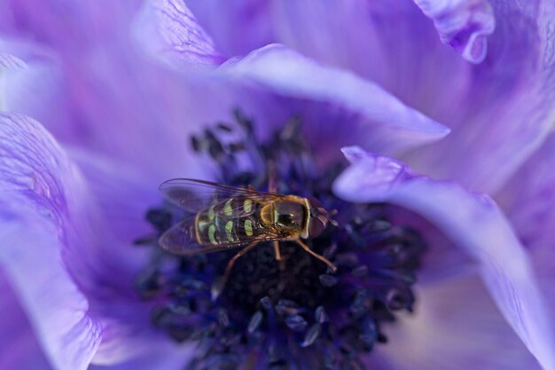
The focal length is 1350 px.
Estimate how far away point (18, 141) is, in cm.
8.7
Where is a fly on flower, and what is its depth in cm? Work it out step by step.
Location: (239, 221)
Endpoints: (163, 233), (333, 223)
Size in the image = sqrt((333 - 163)^2 + (233 - 223)^2) = 170 px
True size: about 1.2 cm
Distance from the camera = focal length * true size / size in the image = 1350 * 1.2 / 170 = 9.5 cm
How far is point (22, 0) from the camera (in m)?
0.102
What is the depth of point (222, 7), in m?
0.103
